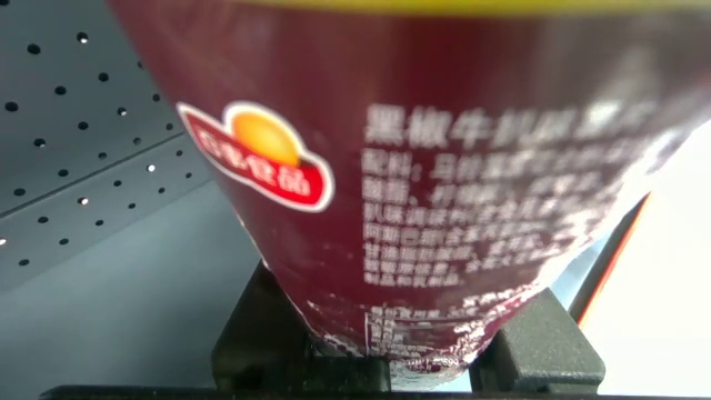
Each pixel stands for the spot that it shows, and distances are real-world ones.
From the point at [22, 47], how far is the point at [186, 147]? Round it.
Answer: 12 centimetres
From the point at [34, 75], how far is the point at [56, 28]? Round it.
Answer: 3 centimetres
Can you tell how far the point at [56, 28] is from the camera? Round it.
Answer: Roughly 20 centimetres.
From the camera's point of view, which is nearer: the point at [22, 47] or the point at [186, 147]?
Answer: The point at [22, 47] is the nearer one.
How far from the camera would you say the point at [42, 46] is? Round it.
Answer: Maybe 20 centimetres.
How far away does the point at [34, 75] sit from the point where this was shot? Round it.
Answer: Its depth is about 20 centimetres.
